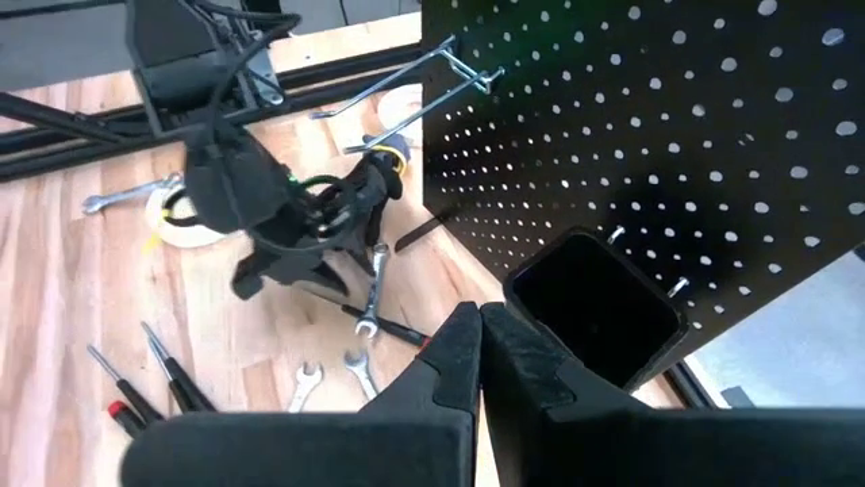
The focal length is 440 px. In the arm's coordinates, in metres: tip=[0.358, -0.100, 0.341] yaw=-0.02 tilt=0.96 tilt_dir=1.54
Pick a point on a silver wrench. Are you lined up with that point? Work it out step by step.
Silver wrench: pixel (368, 322)
Where the gripper would land if it went straight down: (445, 480)
Error right in the picture ≈ -0.085 m
Error up in the picture ≈ 0.151 m
Picture right, in the arm's axes = (cos(yaw), sin(yaw)) = (cos(-0.02), sin(-0.02)) = (1.000, -0.020)
Picture up, in the arm's axes = (-sin(yaw), cos(yaw)) = (0.020, 1.000)
Move = error right * picture right + error up * picture up = -0.085 * (1.000, -0.020) + 0.151 * (0.020, 1.000) = (-0.082, 0.153) m
Goal = tip + move = (0.358, -0.100) + (-0.082, 0.153) = (0.276, 0.053) m
Length of the move = sqrt((-0.082)^2 + 0.153^2) = 0.174 m
Lined up (within 0.02 m)? 0.174 >= 0.02, so no
